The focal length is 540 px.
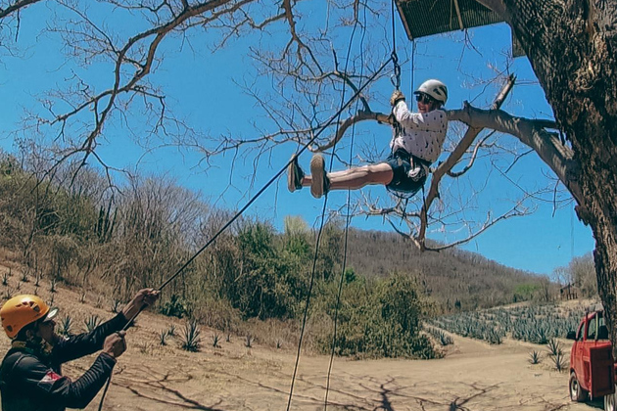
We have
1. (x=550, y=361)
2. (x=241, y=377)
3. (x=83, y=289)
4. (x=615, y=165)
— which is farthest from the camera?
(x=83, y=289)

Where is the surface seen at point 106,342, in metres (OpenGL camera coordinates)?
(-1.21, -0.82, -3.31)

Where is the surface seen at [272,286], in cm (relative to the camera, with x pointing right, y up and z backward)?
(-135, -308, -2077)

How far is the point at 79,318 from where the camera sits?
12680 millimetres

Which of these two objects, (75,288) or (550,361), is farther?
(75,288)

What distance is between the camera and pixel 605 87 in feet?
9.41

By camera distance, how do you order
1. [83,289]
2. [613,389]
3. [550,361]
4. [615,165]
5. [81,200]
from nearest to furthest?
[615,165]
[613,389]
[550,361]
[83,289]
[81,200]

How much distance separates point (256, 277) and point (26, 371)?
17.5m

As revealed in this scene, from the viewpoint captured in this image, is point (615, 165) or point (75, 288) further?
point (75, 288)

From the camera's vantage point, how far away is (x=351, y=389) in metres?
10.5

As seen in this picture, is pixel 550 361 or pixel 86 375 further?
pixel 550 361

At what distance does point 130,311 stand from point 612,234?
9.68 feet

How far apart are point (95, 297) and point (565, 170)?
579 inches

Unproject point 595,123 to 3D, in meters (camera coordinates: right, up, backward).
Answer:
(1.61, 0.46, -2.94)

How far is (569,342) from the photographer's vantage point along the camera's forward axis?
55.6ft

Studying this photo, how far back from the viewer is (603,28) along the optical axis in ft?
9.34

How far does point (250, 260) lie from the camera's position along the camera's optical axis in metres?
20.7

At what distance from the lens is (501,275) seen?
164 feet

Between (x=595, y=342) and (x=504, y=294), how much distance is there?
3423 cm

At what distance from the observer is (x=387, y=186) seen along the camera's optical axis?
4824mm

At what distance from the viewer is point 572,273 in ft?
111

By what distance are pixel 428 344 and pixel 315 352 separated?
12.0 ft

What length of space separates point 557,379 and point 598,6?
9.57m
